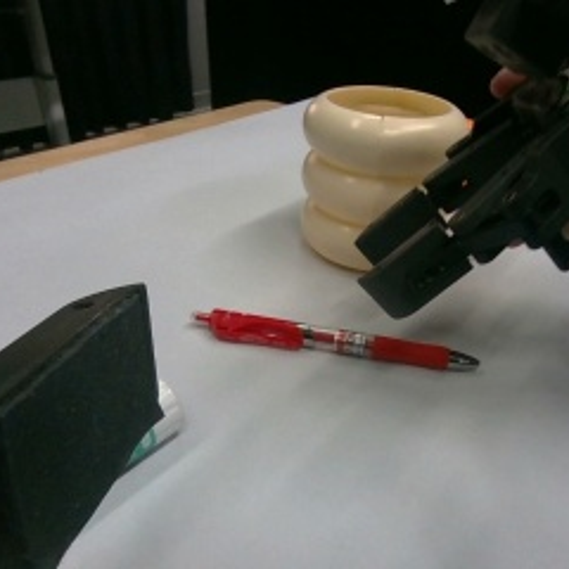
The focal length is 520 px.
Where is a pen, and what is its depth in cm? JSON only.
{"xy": [238, 325], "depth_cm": 26.5}
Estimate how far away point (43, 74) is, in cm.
160.1
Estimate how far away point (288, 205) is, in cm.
41.5
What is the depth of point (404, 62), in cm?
123.4
